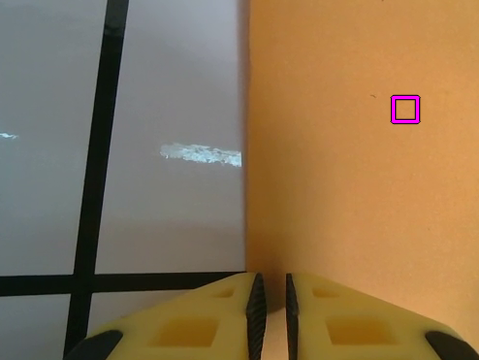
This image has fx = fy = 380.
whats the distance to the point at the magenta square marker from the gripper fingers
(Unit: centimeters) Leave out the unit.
5.8
